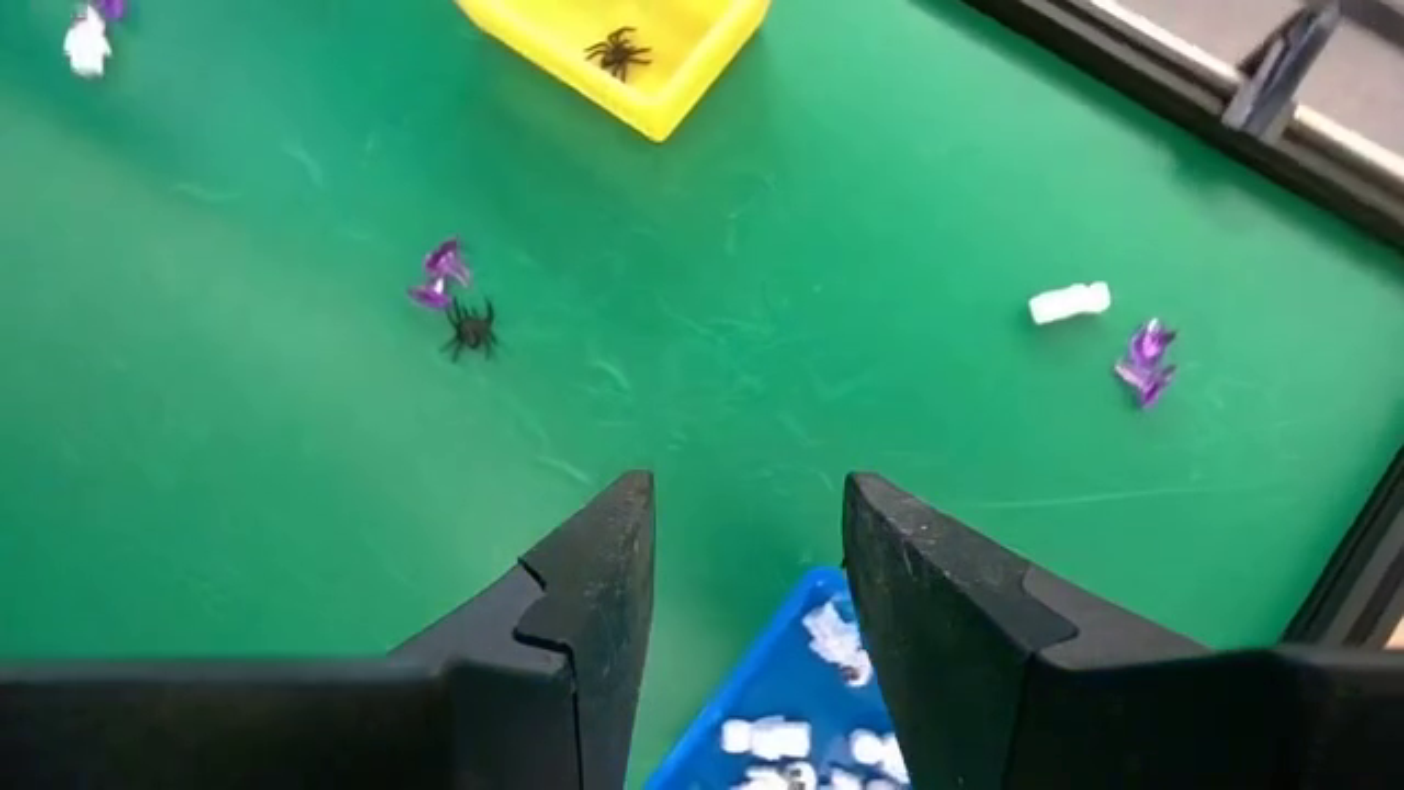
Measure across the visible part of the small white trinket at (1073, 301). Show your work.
True size ≈ 3.6 cm
Edge pixels: (1029, 310), (1109, 294)
Size in the image = √((1109 − 1029)² + (310 − 294)²) = 82 px
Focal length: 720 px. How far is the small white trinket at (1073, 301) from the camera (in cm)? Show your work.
Distance from the camera = focal length × true size ÷ size in the image = 720 × 3.6 ÷ 82 = 31.6 cm
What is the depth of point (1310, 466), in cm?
30.4
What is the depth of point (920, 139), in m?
0.347
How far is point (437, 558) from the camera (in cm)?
32.2
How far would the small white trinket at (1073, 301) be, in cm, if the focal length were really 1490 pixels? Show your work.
Distance from the camera = focal length × true size ÷ size in the image = 1490 × 3.6 ÷ 82 = 65.4 cm
